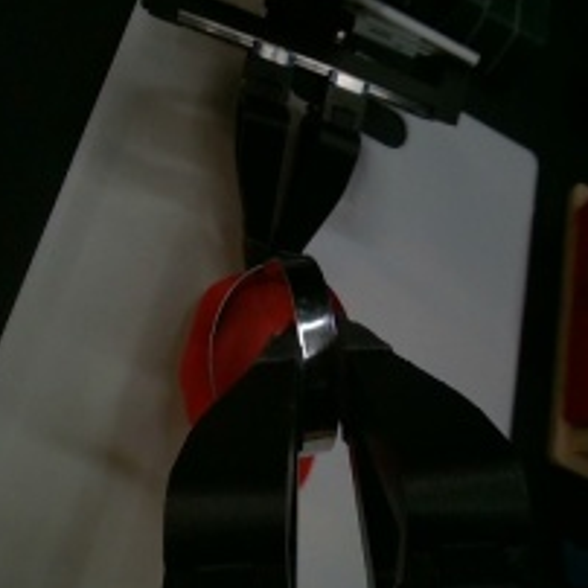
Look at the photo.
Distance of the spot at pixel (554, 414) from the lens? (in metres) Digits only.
0.270
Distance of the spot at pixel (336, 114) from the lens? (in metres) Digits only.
0.197
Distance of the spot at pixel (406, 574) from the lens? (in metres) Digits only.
0.072
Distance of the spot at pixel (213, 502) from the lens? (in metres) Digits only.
0.071
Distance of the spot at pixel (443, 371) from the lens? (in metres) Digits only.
0.258
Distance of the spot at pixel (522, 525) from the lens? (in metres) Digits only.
0.070
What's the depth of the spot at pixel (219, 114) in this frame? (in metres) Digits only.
0.260
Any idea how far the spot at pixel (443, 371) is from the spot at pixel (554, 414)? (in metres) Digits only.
0.074
